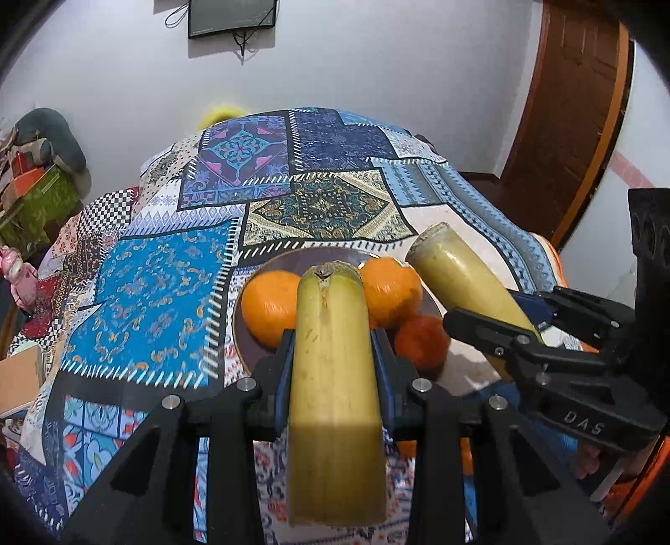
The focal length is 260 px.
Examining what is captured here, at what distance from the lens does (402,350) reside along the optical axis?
19.2cm

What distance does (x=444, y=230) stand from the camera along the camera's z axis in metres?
0.141

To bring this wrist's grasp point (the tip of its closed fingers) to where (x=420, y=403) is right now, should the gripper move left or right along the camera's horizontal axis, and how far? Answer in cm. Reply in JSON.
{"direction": "right", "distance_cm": 2.7}

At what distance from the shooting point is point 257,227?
0.341 meters

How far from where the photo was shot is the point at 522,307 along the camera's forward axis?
130mm

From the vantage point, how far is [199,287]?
0.246 m

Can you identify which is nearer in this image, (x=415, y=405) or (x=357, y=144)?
(x=415, y=405)

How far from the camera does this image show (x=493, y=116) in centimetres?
145.0

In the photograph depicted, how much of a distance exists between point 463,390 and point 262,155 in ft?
1.553

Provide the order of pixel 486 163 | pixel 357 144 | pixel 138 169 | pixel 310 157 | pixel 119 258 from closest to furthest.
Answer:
pixel 119 258
pixel 310 157
pixel 357 144
pixel 138 169
pixel 486 163

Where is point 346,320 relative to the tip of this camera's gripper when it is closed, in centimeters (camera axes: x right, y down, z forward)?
(0.4, -1.6, -3.3)

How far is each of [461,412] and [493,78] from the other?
211.2 cm

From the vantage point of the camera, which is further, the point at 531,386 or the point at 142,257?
the point at 142,257

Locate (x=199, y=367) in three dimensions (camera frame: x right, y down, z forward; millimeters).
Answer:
(-116, 82, 185)

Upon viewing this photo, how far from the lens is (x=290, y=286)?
0.193m

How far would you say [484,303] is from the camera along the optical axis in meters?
0.121

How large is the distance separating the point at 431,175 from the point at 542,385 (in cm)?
46.2

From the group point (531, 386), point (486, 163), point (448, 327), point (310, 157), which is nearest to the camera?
point (531, 386)

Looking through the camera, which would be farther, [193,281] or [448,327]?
[193,281]

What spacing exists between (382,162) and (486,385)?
1.370 feet

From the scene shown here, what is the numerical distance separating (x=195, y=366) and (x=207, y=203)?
0.938ft

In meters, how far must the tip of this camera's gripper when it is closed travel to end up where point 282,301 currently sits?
0.067

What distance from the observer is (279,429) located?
0.067 meters

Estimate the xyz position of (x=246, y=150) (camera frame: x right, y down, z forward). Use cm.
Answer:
(-17.2, -23.0, 43.3)

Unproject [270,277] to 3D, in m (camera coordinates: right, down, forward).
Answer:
(-0.051, 0.005, 0.195)

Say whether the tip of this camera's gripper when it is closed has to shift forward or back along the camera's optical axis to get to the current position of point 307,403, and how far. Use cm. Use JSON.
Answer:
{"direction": "back", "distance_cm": 5.6}

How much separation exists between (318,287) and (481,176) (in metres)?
2.347
